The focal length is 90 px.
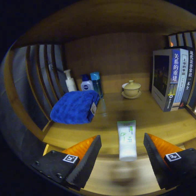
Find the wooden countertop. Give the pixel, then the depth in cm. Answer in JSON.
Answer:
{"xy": [163, 125], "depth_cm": 22.1}

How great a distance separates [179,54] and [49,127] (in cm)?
58.3

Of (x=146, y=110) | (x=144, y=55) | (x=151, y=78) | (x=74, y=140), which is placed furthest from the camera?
(x=151, y=78)

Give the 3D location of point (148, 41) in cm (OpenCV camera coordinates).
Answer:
(23.1, -34.7, 31.8)

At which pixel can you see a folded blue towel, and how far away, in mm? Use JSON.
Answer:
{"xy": [73, 107], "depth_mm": 340}

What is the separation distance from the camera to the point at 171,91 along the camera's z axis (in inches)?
8.93

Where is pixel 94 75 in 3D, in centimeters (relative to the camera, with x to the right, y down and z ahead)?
(-1.9, -12.2, 42.1)

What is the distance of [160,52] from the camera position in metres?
0.24

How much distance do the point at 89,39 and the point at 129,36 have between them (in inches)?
8.16

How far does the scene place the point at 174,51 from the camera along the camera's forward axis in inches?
6.21

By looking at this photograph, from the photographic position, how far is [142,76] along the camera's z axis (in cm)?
43.6

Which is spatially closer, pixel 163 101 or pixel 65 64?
pixel 163 101

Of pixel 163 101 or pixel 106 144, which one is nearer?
pixel 106 144

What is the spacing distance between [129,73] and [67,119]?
1.298 ft

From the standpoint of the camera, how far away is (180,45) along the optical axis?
189 millimetres

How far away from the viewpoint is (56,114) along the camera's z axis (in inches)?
13.27

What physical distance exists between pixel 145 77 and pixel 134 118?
295mm

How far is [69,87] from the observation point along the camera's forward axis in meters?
0.49

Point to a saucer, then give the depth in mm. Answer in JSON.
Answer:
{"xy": [131, 97], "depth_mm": 407}

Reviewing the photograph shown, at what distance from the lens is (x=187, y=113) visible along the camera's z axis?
0.21 m
